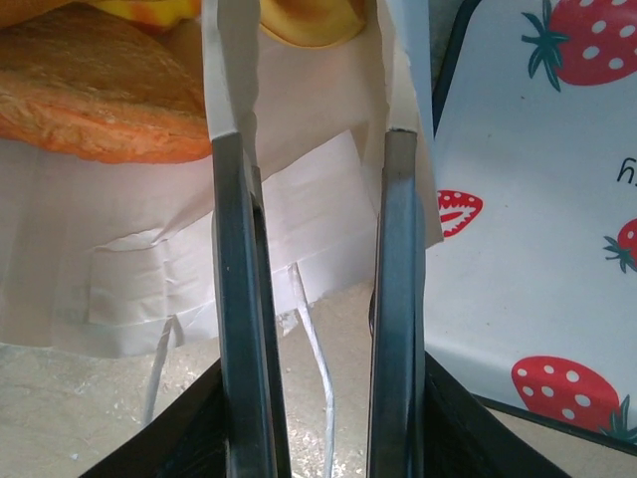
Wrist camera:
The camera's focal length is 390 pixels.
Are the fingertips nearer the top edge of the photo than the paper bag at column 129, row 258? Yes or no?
No.

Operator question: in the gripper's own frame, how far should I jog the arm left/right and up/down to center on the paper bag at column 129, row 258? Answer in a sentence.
Aligning the claw with the paper bag at column 129, row 258 in gripper coordinates takes 95 mm left and 24 mm down.

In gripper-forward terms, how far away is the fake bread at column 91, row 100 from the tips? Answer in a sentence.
The fake bread at column 91, row 100 lies ahead of the gripper tips, along the gripper axis, by 102 mm.

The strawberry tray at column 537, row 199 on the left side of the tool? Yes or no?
No

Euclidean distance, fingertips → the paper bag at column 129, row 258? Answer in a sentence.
The paper bag at column 129, row 258 is located 134 mm from the end effector's fingertips.

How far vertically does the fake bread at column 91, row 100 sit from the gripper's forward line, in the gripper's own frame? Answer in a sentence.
Looking through the wrist camera, the vertical separation between the gripper's forward line and the fake bread at column 91, row 100 is 48 mm up.

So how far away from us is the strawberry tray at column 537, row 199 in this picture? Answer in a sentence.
The strawberry tray at column 537, row 199 appears at a camera distance of 246 mm.

